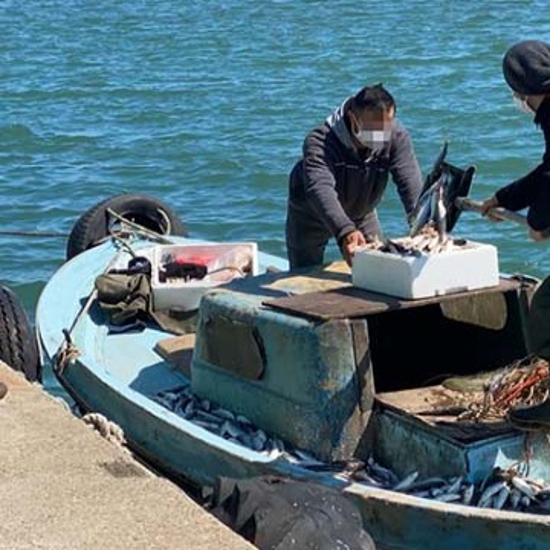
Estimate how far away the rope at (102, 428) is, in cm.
1338.4
